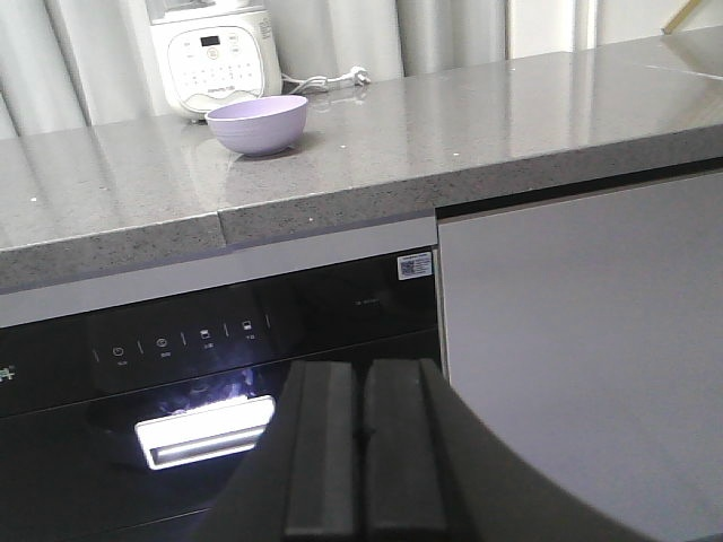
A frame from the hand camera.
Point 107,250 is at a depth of 0.563 m.
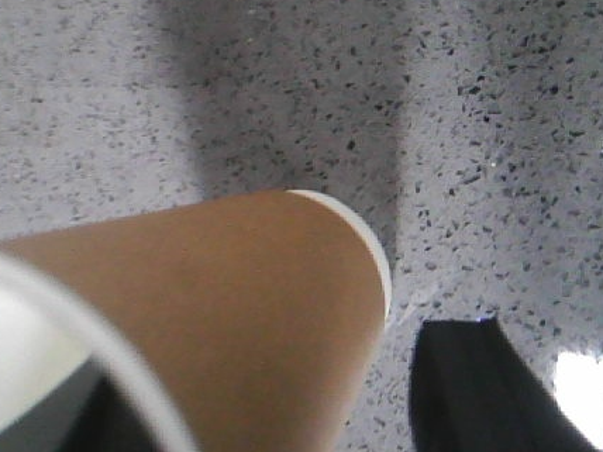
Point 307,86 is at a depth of 0.218 m.
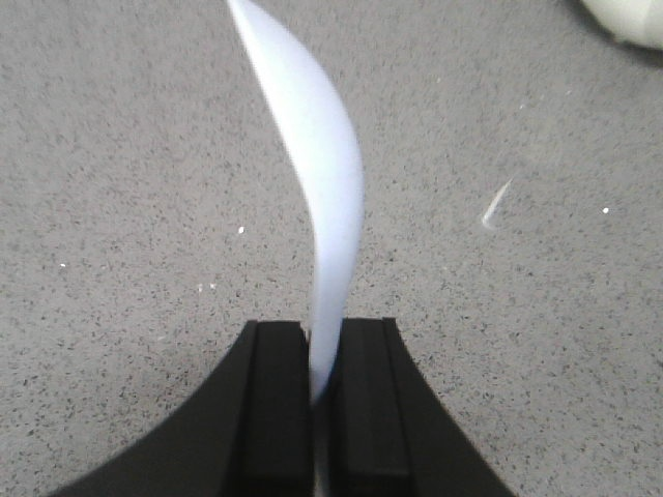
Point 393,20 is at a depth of 0.491 m.
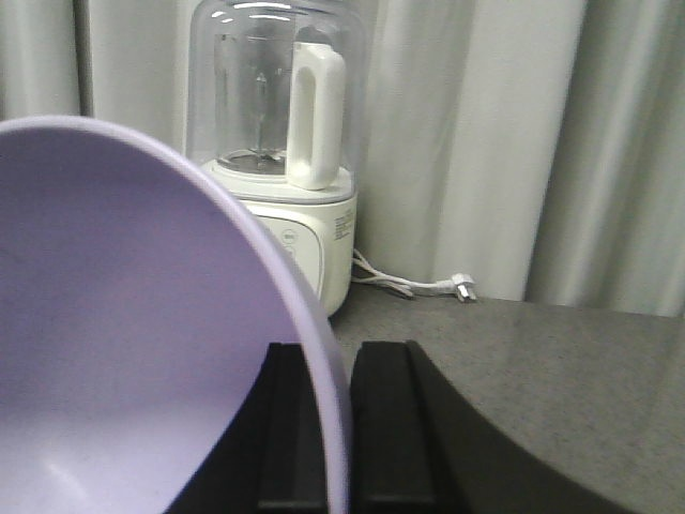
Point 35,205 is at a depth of 0.134 m.
